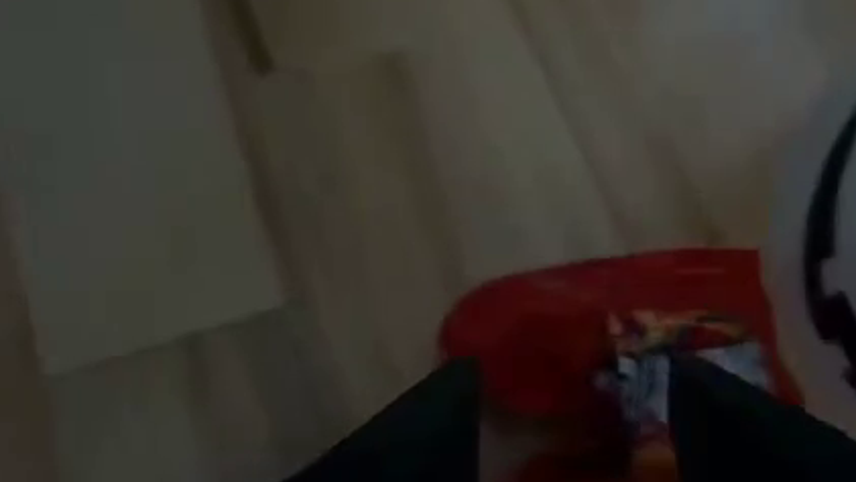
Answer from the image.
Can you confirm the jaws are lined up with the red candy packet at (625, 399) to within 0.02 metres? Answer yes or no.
yes
